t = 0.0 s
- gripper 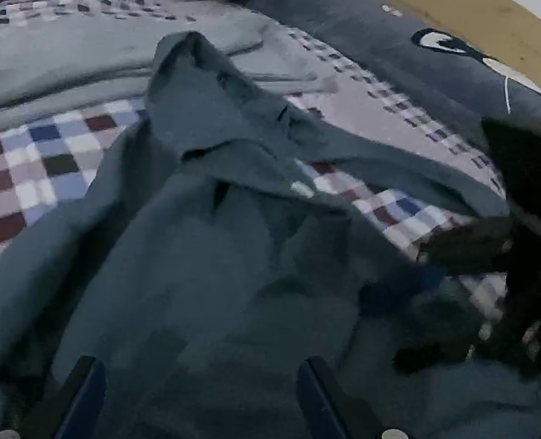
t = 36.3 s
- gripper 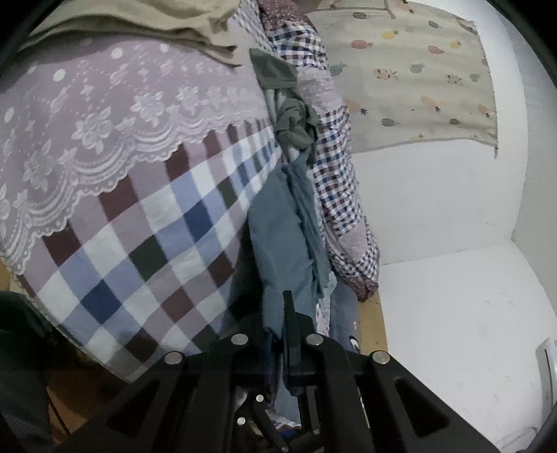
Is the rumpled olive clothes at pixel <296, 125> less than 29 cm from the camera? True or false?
false
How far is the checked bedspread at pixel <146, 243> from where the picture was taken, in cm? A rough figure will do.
13 cm
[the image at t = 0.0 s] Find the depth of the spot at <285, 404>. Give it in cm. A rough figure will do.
15 cm
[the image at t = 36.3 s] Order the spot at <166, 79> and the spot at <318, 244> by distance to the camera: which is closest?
the spot at <166, 79>
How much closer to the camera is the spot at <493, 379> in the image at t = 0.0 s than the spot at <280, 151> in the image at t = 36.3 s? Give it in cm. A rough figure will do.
24 cm
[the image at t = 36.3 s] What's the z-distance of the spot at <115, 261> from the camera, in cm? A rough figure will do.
11 cm
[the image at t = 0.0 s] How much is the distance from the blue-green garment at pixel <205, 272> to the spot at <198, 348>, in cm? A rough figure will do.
5 cm
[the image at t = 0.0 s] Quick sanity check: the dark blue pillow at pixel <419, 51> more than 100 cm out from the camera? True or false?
false
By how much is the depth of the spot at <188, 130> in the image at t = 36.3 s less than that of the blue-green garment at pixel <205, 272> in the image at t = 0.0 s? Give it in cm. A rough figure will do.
6 cm
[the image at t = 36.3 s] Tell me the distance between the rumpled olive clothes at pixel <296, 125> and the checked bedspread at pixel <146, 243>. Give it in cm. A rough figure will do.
47 cm
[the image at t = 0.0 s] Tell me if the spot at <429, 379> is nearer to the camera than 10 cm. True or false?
false
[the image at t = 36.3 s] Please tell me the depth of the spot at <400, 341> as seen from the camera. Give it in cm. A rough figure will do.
119 cm
